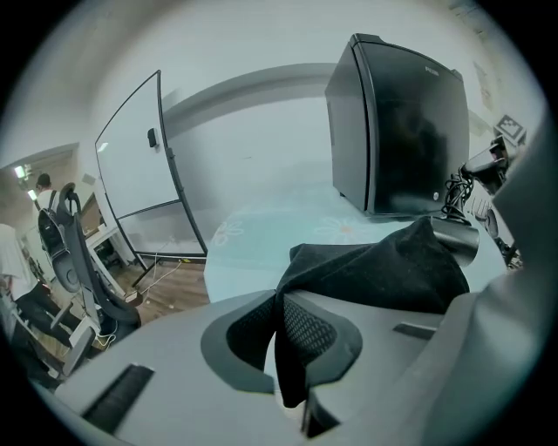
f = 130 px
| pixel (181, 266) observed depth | 142 cm |
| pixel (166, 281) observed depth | 120 cm |
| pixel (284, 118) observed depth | 70 cm |
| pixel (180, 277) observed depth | 126 cm |
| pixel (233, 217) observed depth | 51 cm |
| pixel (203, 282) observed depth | 119 cm |
